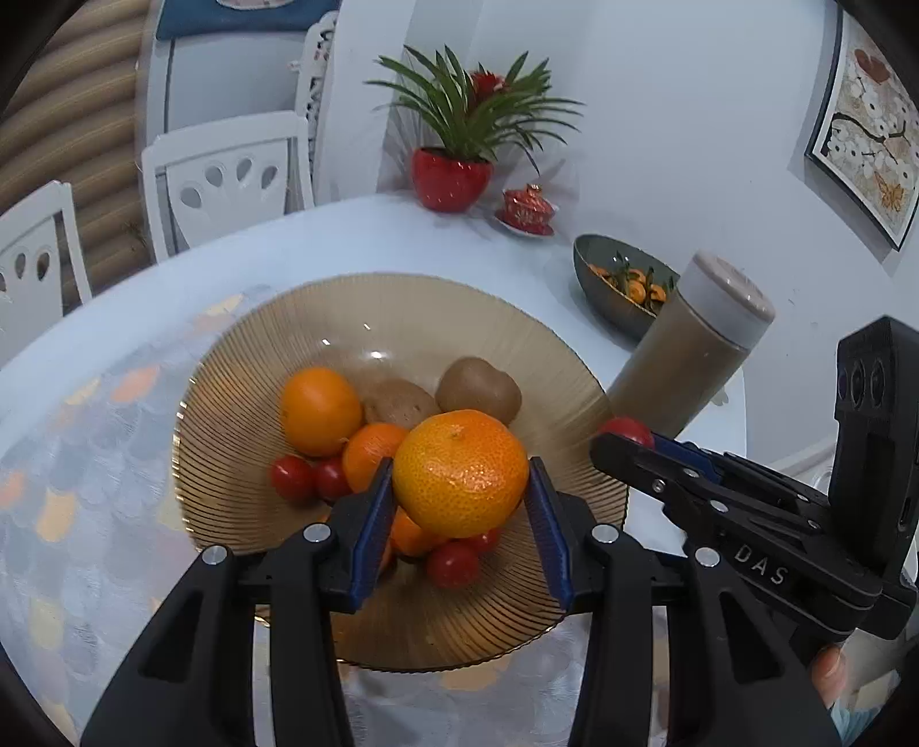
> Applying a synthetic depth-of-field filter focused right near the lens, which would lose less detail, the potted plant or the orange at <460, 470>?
The orange.
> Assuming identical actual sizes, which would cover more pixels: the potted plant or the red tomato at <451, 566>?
The red tomato.
